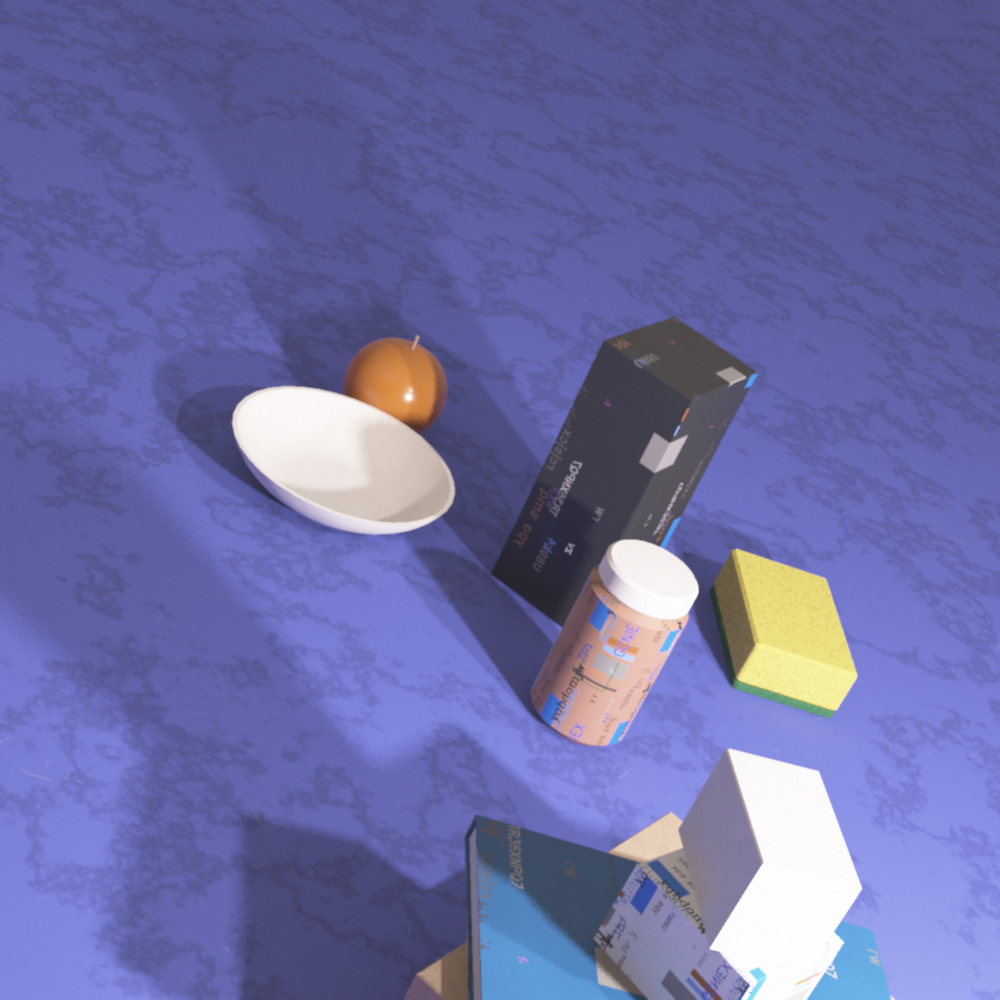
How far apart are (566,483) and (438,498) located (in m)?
0.096

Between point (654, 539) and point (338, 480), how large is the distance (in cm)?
20.5

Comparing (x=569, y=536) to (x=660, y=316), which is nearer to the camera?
(x=569, y=536)

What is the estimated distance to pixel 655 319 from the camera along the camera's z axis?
168.3 cm

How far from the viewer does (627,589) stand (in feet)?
3.493

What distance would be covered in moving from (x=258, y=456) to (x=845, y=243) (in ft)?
3.321

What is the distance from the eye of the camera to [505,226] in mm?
1724

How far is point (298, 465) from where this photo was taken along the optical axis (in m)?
1.242

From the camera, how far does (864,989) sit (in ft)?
2.903

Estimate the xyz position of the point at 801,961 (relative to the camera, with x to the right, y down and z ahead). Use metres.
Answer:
(0.123, 0.189, 0.798)

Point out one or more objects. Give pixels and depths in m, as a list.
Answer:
- jar [614,643]: 1.076 m
- box [767,860]: 0.768 m

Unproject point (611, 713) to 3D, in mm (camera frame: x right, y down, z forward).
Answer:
(63, 120, 1100)

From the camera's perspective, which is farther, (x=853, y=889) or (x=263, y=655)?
(x=263, y=655)

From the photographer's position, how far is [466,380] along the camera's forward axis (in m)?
1.444

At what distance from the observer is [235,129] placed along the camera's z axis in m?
1.666

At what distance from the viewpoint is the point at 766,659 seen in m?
1.221

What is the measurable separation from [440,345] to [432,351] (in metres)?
0.016

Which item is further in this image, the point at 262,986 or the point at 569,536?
the point at 569,536
